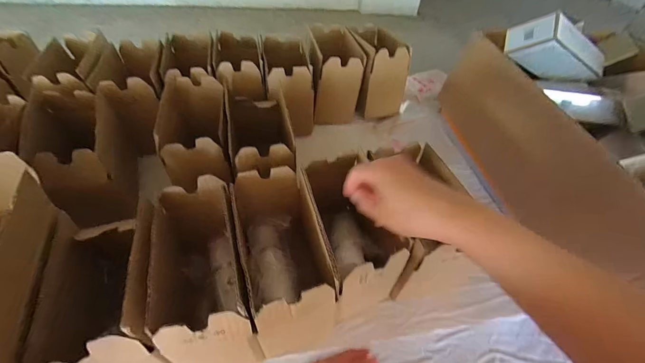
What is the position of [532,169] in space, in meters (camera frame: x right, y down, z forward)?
(0.343, -0.020, 0.488)

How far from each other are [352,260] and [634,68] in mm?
729

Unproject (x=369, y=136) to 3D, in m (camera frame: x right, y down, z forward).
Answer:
(0.115, -0.109, 0.726)

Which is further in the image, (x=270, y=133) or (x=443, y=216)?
(x=270, y=133)

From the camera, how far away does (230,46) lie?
2.435ft

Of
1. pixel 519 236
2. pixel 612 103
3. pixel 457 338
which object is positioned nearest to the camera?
pixel 519 236

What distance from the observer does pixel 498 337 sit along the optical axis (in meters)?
0.440

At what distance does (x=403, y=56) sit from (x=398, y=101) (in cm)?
11.1

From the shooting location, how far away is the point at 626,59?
24.57 inches

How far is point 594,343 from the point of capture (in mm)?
219

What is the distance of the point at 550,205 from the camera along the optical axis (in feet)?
1.495

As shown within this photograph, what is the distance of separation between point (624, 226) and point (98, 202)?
0.825 meters

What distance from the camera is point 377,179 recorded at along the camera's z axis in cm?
28.6

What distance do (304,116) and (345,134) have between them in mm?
126

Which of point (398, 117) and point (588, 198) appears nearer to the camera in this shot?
point (588, 198)

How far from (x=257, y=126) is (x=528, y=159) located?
1.738 ft

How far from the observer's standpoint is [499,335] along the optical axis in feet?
1.448

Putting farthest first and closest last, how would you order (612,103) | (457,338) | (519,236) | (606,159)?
1. (612,103)
2. (457,338)
3. (606,159)
4. (519,236)

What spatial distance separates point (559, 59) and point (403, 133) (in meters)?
0.323

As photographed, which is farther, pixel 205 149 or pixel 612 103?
pixel 612 103

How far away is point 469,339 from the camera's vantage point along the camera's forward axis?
0.437m

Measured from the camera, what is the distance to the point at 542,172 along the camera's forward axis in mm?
469

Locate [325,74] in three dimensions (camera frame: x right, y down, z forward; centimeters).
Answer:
(0.6, -23.3, 65.2)
